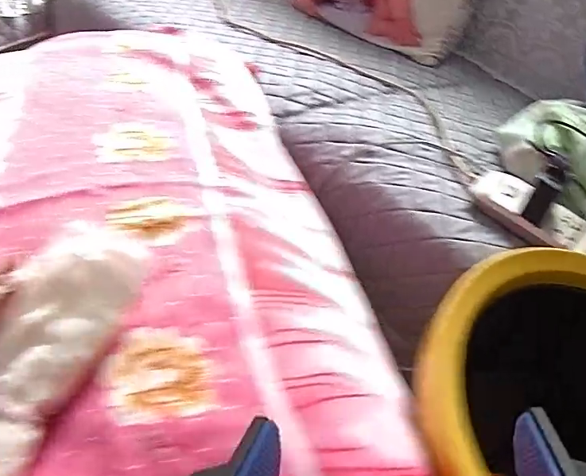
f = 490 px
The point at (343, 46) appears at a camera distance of 87.5 cm.
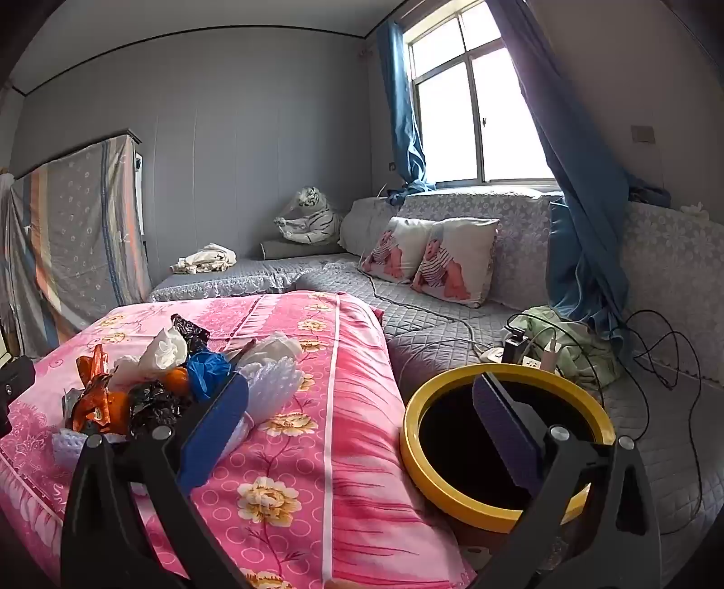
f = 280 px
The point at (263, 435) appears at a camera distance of 22.0 cm.
